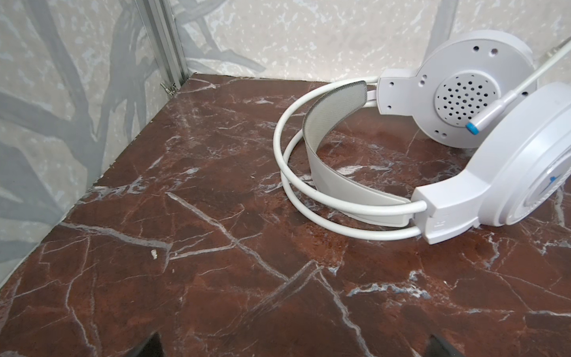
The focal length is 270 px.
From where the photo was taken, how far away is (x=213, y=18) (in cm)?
41.3

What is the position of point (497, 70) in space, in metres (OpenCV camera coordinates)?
(0.173, -0.081, 0.221)

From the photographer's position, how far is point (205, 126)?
0.326m

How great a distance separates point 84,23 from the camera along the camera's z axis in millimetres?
316

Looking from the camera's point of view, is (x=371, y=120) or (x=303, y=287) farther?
(x=371, y=120)

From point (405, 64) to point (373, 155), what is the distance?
7.80 inches

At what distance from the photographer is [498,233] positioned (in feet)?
0.676

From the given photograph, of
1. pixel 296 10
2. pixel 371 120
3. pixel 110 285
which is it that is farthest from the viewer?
pixel 296 10

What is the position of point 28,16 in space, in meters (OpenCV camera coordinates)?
(-0.239, -0.139, 0.263)

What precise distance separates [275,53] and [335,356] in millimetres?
394

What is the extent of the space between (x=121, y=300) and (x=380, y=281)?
181mm

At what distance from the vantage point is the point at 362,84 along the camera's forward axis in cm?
28.6

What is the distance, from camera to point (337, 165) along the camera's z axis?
0.270 meters

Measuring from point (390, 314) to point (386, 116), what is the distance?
0.749ft

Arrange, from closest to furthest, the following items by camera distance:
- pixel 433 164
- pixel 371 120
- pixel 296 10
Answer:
pixel 433 164 < pixel 371 120 < pixel 296 10

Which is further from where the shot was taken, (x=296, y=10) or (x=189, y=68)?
(x=189, y=68)

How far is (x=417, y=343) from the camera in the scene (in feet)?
0.506

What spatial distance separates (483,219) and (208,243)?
202 millimetres

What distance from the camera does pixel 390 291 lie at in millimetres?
177

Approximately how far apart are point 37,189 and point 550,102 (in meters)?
0.423

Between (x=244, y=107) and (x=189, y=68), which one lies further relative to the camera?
(x=189, y=68)

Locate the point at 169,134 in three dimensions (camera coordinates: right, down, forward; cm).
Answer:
(-13.5, -4.7, 31.8)

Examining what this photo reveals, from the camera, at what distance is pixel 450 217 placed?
0.549 feet
